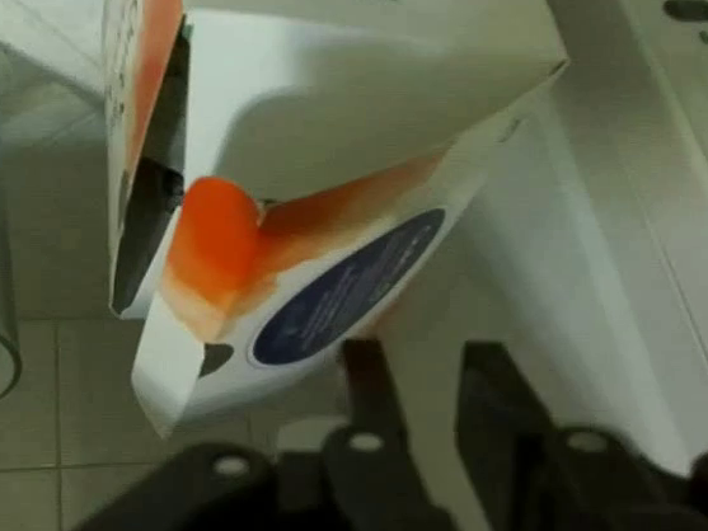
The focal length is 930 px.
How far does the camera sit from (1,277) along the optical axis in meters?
0.302

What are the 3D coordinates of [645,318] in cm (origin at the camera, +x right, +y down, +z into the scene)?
(8.7, 1.6, 29.2)

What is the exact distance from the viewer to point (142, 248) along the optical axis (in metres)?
0.273

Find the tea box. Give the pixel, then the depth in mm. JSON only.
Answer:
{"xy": [340, 34], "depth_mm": 219}

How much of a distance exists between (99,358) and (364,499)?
463 millimetres

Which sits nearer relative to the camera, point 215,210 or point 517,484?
point 517,484

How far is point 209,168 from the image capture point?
0.781 ft

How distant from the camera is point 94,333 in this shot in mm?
550

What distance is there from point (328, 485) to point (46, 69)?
0.301 metres

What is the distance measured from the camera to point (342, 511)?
0.346 ft

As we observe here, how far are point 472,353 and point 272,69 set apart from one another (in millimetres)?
92

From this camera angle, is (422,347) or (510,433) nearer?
(510,433)

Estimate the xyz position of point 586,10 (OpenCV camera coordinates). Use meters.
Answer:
(0.074, -0.082, 0.317)

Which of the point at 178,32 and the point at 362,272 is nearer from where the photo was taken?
the point at 178,32

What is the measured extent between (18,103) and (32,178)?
52 millimetres

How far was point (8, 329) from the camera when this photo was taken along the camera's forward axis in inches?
11.30

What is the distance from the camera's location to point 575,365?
0.328 m

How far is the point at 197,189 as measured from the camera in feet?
0.688
